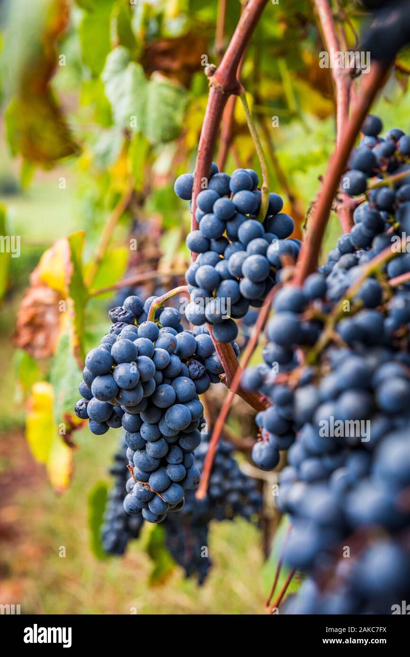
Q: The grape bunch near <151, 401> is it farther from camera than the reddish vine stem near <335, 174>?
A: Yes.
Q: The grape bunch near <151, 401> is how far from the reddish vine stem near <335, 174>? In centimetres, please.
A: 14.8 centimetres.
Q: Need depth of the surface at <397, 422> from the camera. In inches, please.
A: 12.6 inches.
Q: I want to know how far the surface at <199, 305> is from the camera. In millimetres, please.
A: 387 millimetres.
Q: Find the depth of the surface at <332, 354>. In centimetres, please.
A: 33.0 centimetres.
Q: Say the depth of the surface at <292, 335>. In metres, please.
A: 0.333 metres.
